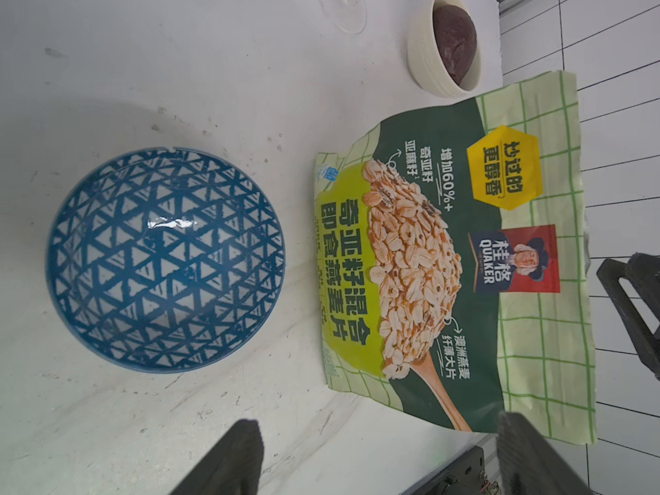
Q1. What about the bowl located at (185, 293), within 190mm of the jaw tips? Reply YES or NO.
A1. YES.

Q2. Estimate the distance from the fingertips to the oat pouch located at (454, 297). In mm, please.
A2. 148

